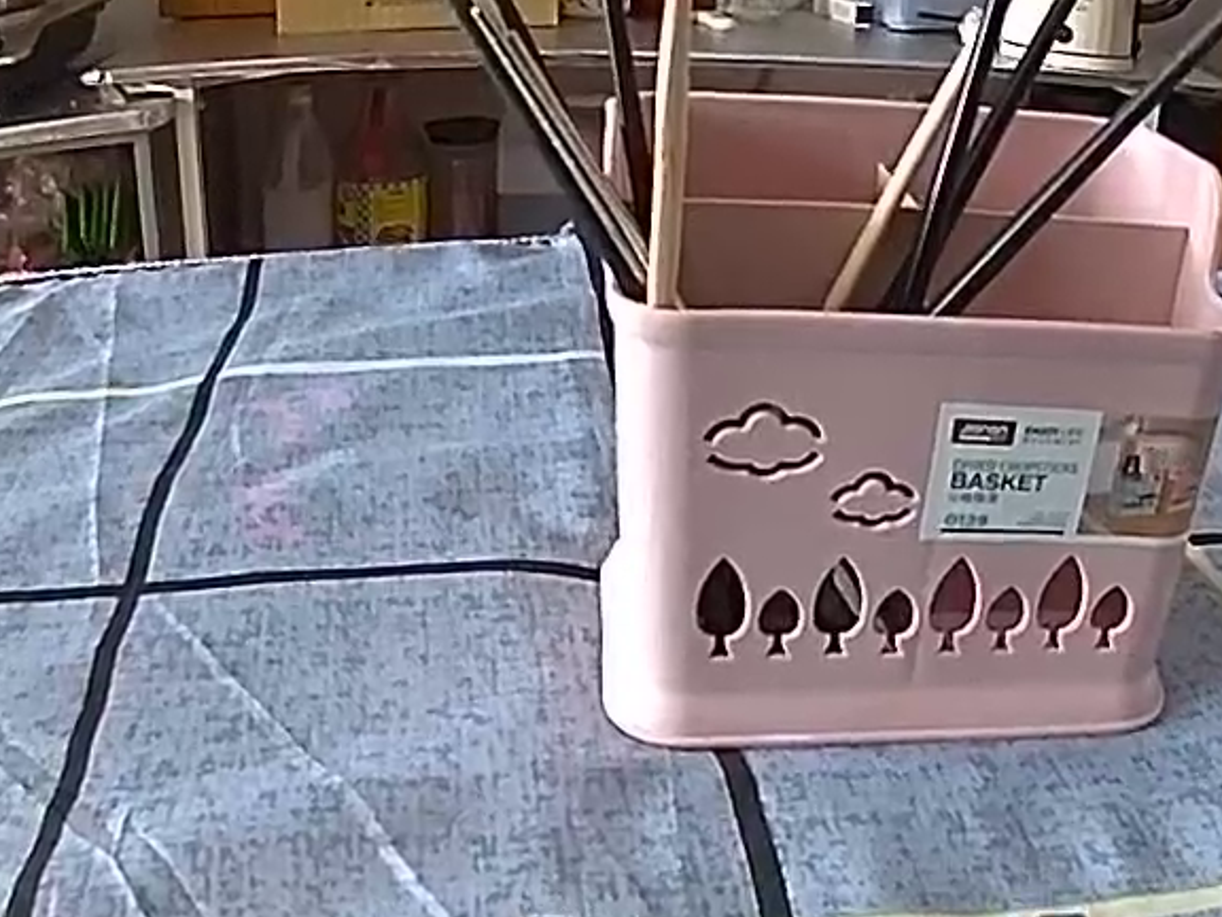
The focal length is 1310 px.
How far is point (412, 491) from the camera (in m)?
0.401
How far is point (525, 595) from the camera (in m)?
0.364
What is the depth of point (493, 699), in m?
0.324
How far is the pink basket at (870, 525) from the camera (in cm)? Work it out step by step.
Real size ≈ 13.8 cm
Edges: (615, 415), (1210, 443)
Apparent size = √((1210 - 615)² + (443 - 415)²) = 596 px
Distance from the camera = focal length × real size / apparent size = 1310 × 13.8 / 596 = 30.3 cm
